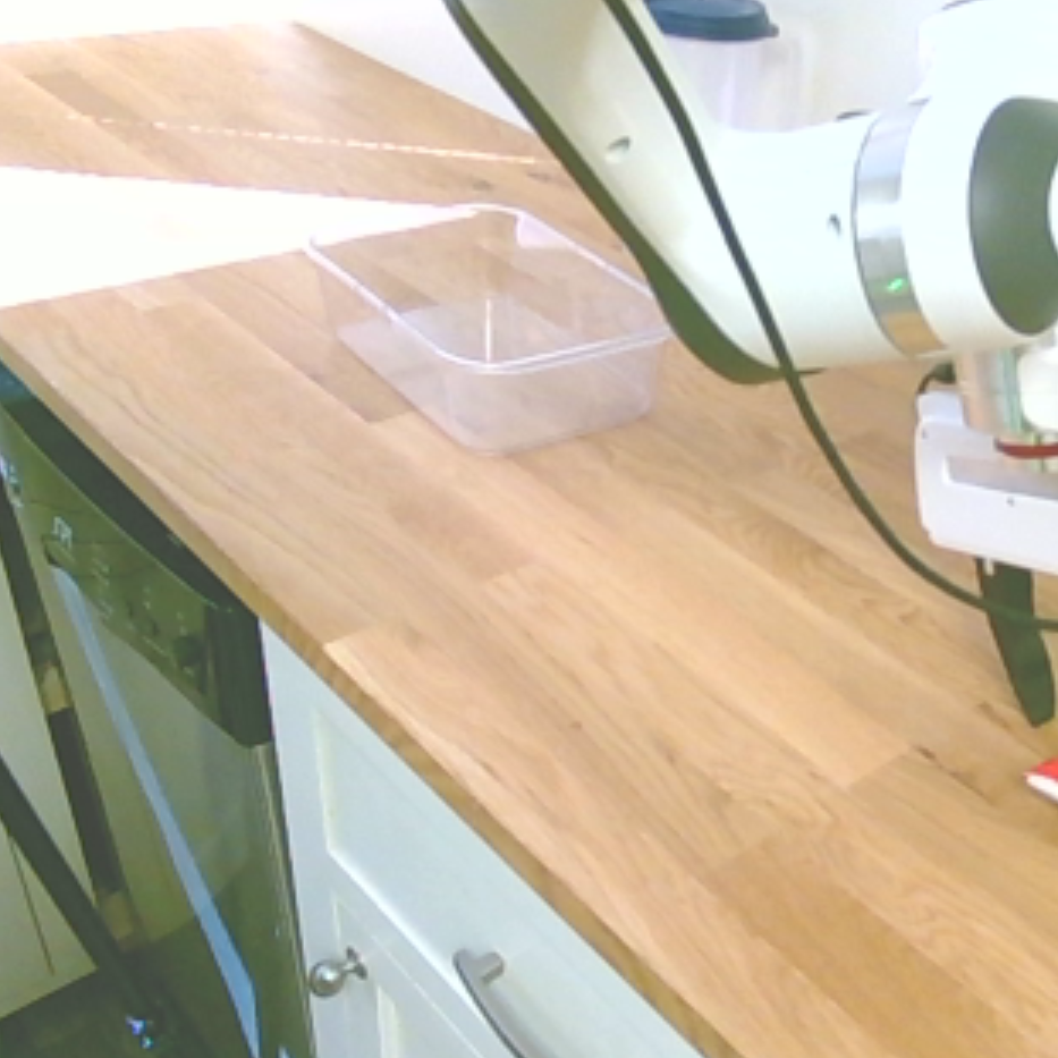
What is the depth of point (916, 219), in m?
0.47
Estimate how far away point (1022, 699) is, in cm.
70.1
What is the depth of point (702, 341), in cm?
54.5
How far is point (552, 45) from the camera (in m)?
0.41
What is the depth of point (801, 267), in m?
0.50
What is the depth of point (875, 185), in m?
0.48
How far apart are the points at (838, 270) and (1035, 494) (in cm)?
17.9
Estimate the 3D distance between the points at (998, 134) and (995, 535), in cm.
23.7
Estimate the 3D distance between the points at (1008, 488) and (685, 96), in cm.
24.6
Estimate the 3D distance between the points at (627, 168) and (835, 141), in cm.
8.3
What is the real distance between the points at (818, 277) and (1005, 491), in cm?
18.5
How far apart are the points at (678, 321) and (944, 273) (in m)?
0.12
